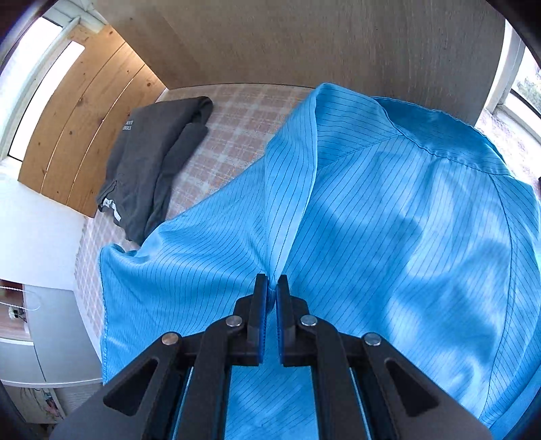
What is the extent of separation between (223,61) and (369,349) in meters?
0.343

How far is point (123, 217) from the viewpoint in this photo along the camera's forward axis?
28.1cm

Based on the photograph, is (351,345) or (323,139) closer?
(351,345)

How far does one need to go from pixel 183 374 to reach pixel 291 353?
0.145ft

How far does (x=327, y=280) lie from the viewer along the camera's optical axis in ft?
0.507

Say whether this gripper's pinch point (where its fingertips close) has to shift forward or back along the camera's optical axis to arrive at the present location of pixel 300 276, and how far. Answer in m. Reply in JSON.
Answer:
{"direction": "forward", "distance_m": 0.031}

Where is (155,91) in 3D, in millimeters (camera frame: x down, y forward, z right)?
(-345, 391, -298)

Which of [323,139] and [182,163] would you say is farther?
[182,163]

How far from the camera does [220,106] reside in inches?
11.42

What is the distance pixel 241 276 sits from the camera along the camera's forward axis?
6.26 inches

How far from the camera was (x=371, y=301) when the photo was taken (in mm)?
138

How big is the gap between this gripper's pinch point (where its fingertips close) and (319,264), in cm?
4.7

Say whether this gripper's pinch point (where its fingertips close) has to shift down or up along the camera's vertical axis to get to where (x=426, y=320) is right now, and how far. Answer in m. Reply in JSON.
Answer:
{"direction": "down", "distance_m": 0.038}

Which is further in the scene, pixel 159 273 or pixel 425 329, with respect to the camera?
pixel 159 273

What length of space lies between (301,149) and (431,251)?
128 mm

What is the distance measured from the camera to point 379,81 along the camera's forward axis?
14.3cm

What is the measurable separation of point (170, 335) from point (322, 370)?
0.060m

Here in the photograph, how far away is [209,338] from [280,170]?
0.120 m

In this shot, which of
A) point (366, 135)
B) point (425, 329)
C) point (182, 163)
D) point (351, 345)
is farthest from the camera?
point (182, 163)

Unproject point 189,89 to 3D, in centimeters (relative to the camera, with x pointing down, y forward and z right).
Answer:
(-28.6, 34.4, -17.1)

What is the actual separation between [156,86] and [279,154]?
19.09 inches

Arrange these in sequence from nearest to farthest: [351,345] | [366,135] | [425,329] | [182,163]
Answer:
[351,345], [425,329], [366,135], [182,163]

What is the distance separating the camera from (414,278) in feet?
0.410

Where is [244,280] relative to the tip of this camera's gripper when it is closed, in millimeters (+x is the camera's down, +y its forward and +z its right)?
(6, 27, -22)

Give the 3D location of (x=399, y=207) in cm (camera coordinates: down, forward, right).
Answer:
(-1.4, 14.0, 10.0)

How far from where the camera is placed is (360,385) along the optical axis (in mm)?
58

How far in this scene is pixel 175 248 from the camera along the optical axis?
0.180 meters
